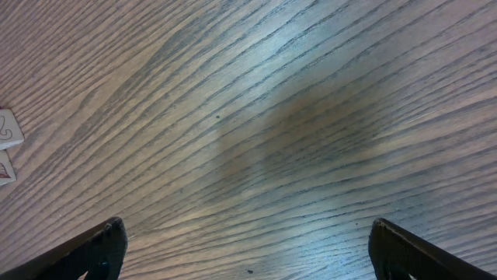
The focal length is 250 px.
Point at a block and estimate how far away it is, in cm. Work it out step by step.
Location: (16, 135)
Endpoints: (12, 112), (12, 145)
Size in the image = 145 - 112 = 33 px
True size ~ 2.9 cm
Distance = focal length * true size / size in the image = 250 * 2.9 / 33 = 22.0 cm
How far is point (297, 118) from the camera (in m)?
0.162
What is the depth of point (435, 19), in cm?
13.4
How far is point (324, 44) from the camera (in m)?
0.149
